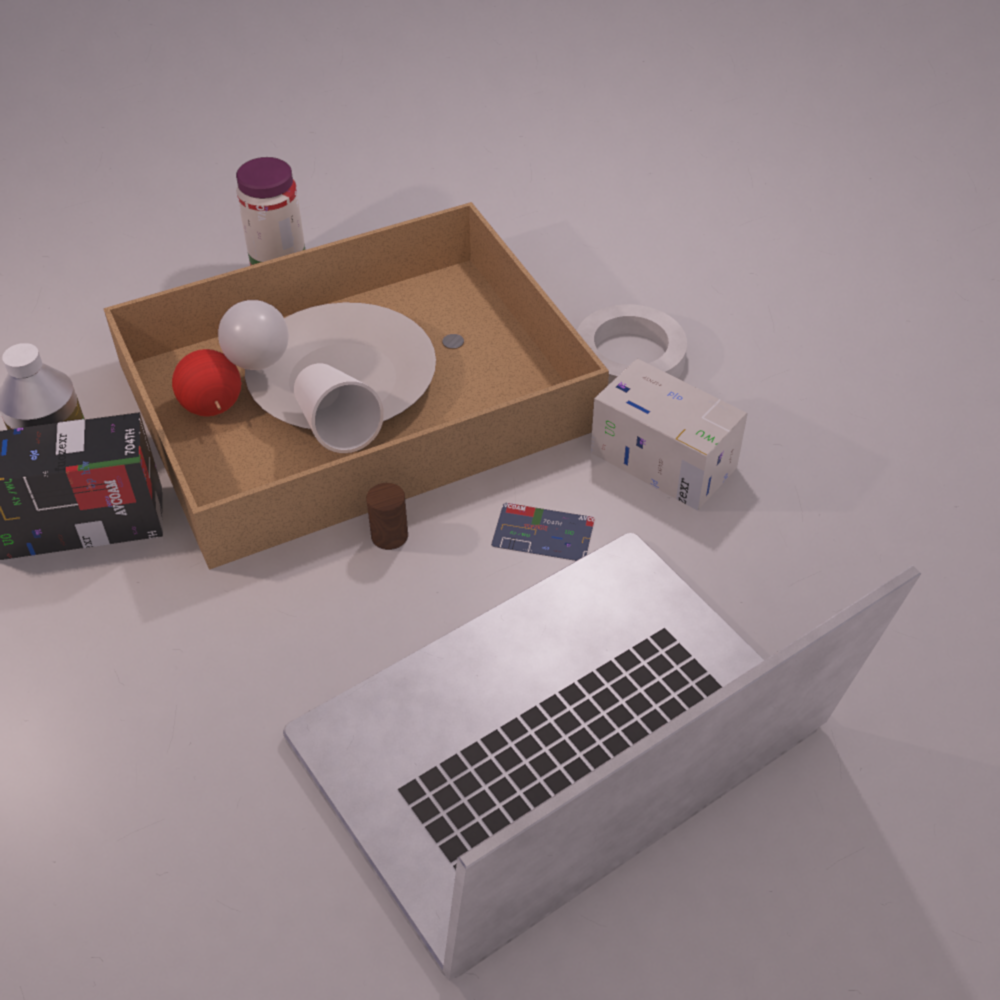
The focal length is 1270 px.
Using depth, how far is the coin near (453, 341) from the ball near (253, 335)? [cm] Reply in plain English. They're about 22.3 cm apart.
Find the distance between the jar near (269, 209) and the camera. [cm] Reply in plain English. Somewhere near 129.3 cm.
Estimate the camera's range to the spot at (408, 827). [cm] Reply in plain English. It's about 94.5 cm away.
What is the depth value of the cup near (340, 409)? [cm] Reply in plain English. Around 122.2 cm.
